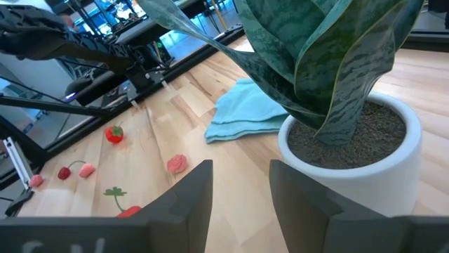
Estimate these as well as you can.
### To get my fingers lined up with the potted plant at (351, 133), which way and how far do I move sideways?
Roughly 7.8 cm right for the potted plant at (351, 133).

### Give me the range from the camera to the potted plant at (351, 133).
The potted plant at (351, 133) sits about 15.5 cm away.

